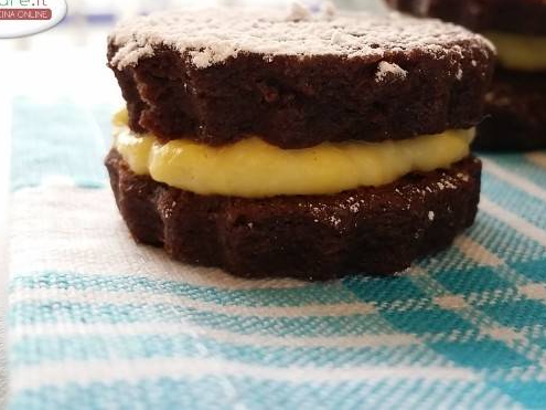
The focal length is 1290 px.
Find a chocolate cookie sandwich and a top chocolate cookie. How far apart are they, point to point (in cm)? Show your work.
Chocolate cookie sandwich: at (295, 139), depth ≈ 18.2 cm
Top chocolate cookie: at (297, 76), depth ≈ 17.8 cm
Gap across the image ≈ 0.9 cm
Depth gap = 18.2 - 17.8 = 0.4 cm
Straight-line distance = sqrt(gap across the image^2 + depth gap^2) = sqrt(0.9^2 + 0.4^2) = 1.0 cm
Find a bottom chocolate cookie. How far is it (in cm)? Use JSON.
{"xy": [301, 223], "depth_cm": 18.4}
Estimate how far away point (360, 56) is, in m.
0.18
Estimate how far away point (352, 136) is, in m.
0.19
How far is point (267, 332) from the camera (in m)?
0.17
